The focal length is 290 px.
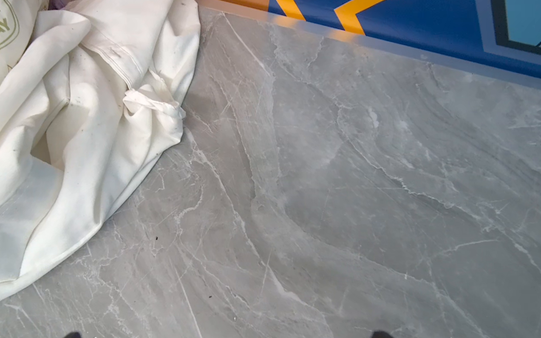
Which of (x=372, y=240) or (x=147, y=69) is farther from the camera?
(x=147, y=69)

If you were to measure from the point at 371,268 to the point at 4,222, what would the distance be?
0.964 ft

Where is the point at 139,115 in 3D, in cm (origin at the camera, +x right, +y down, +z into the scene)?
(-12.7, -4.8, 26.1)

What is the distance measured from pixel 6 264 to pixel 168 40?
10.33 inches

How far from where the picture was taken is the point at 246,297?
24.2 cm

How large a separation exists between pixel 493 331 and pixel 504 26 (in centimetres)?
31.8

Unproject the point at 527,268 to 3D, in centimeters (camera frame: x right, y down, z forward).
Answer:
(22.4, 8.4, 29.1)

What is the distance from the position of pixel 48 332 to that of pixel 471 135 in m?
0.448

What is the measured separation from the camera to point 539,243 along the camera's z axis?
11.92 inches

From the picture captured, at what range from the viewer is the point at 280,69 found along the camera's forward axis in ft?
1.171

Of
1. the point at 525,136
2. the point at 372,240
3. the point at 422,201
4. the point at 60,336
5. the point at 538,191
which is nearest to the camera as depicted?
the point at 60,336

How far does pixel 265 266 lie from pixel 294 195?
72 millimetres

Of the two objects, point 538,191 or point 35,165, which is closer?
point 35,165

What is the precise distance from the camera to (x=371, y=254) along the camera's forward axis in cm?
27.5

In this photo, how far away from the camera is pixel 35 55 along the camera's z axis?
22.1 cm

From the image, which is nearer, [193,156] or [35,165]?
[35,165]

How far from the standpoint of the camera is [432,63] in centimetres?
38.8

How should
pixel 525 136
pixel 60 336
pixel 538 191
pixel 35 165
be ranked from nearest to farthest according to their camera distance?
1. pixel 35 165
2. pixel 60 336
3. pixel 538 191
4. pixel 525 136

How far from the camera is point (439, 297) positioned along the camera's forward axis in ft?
0.878

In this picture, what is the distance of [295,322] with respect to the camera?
0.789 ft

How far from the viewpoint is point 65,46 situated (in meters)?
0.248

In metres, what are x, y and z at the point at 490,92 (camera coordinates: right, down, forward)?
(0.248, -0.081, 0.378)

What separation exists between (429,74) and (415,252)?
0.685 ft
